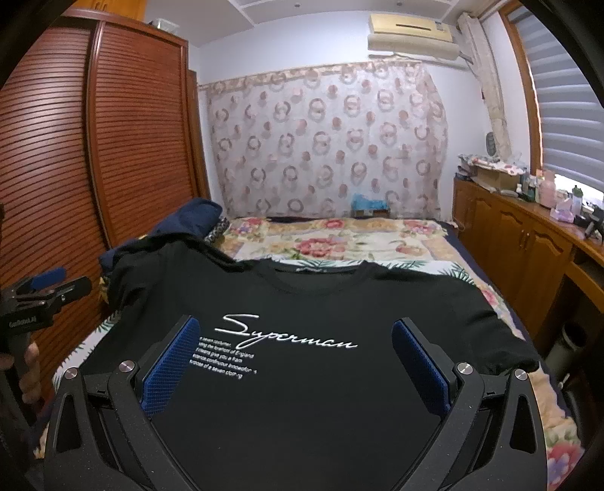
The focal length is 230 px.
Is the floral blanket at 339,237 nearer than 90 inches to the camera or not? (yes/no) Yes
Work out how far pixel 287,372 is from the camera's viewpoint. 9.2 inches
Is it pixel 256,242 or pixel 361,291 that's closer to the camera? Pixel 361,291
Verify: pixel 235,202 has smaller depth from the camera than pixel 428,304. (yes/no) No
